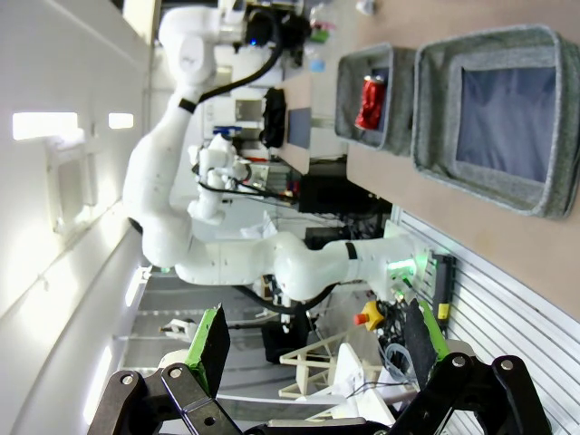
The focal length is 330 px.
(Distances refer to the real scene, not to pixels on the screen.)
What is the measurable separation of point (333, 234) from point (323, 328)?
1447 mm

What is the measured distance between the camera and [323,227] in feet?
10.176

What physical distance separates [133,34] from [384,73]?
4.761 meters

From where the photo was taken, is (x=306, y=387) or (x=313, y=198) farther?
(x=306, y=387)

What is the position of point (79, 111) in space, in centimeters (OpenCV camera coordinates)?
(-196.9, -107.3, 258.3)

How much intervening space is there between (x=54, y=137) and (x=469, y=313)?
2.872 metres

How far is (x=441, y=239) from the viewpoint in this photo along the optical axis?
78.6 cm

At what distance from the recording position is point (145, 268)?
4970mm

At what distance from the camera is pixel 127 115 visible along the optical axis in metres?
4.171

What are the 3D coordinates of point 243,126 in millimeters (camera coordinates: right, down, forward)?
(-876, -1927, 6249)

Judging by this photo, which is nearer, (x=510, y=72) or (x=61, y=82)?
(x=510, y=72)

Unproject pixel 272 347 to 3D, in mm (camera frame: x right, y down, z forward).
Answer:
(-151, 1129, 2970)

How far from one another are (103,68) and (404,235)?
3.705 metres

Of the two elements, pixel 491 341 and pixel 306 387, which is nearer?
pixel 491 341

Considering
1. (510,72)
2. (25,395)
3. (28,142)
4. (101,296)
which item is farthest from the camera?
(101,296)

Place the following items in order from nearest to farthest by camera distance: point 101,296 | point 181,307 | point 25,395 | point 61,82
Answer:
point 25,395
point 61,82
point 101,296
point 181,307

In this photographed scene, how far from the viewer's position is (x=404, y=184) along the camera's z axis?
2.287 feet

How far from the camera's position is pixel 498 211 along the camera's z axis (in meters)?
0.433

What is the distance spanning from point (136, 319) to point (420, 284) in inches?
163.14

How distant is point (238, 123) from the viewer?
20.328 feet

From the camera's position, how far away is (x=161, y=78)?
17.641 feet

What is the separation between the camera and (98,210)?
317.4cm

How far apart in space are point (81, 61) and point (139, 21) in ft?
9.169
